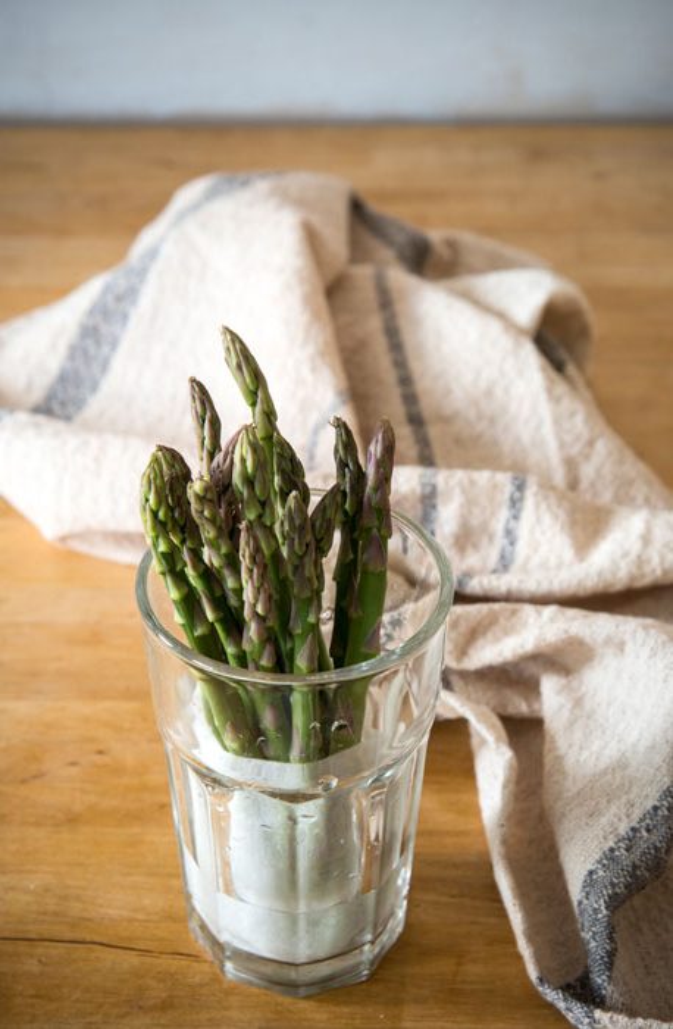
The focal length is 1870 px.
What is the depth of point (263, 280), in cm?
79.0
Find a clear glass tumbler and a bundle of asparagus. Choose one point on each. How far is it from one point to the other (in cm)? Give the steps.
Clear glass tumbler: at (304, 819), depth ≈ 53.3 cm
Bundle of asparagus: at (271, 569), depth ≈ 51.6 cm
Offset across the image ≈ 7.2 cm
Depth offset = 53.3 - 51.6 = 1.7 cm
Total distance = √(offset across the image² + depth offset²) = √(7.2² + 1.7²) = 7.4 cm
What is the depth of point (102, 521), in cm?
71.6
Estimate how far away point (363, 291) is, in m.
0.821
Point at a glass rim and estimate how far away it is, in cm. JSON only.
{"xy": [326, 675], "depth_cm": 49.7}
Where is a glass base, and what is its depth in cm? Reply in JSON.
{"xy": [296, 972], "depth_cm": 56.0}
